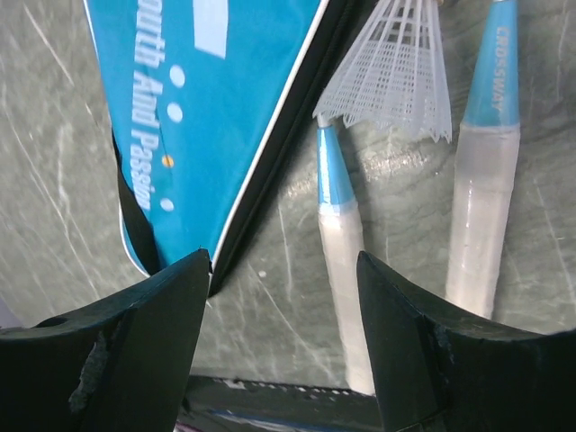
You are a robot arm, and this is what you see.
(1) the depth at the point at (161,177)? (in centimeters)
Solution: 26.0 cm, roughly.
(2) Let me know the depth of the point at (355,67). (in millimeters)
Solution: That's 146 mm.
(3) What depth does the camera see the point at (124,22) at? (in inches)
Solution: It's 8.1 in away.
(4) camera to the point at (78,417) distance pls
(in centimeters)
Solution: About 6.6 cm.
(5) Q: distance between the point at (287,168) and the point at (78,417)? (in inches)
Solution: Just about 7.3 in.
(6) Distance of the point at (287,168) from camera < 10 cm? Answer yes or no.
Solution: no
